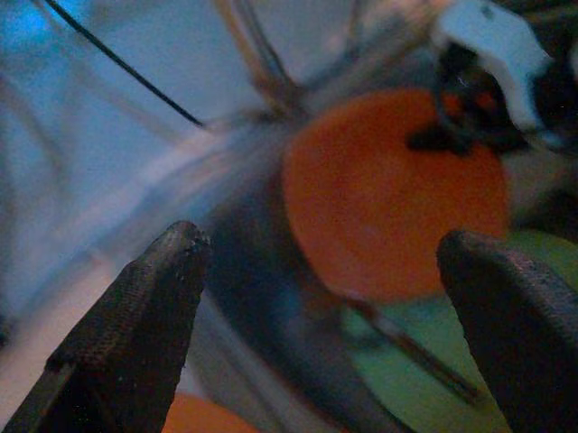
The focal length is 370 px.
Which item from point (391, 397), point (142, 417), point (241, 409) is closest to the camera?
point (142, 417)

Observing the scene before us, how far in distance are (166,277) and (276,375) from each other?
15.4 centimetres

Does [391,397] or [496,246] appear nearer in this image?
[496,246]

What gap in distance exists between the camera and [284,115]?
1.516ft

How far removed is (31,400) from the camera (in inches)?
2.09

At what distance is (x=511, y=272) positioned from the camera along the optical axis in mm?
73

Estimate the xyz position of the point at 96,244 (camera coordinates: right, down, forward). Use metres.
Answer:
(-0.225, 0.029, 0.419)

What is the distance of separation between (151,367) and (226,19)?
44.3cm

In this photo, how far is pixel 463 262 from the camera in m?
0.089

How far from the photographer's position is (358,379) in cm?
37.0

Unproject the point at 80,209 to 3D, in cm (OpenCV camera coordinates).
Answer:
(-24.6, -1.2, 42.4)

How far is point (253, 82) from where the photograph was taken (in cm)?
48.5

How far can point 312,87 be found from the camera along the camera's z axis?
0.473 m

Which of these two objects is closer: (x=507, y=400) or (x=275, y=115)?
(x=507, y=400)

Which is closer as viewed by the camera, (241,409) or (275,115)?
(241,409)

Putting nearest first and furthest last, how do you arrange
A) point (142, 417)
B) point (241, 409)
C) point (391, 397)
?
point (142, 417)
point (241, 409)
point (391, 397)

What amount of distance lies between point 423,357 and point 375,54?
390 mm

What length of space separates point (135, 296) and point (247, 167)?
37.4cm

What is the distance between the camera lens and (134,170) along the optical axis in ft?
1.466

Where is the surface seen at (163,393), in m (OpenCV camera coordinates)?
(-0.026, 0.036, 0.075)

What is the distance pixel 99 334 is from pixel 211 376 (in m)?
0.182

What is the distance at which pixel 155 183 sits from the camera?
463mm

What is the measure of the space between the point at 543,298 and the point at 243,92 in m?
0.470
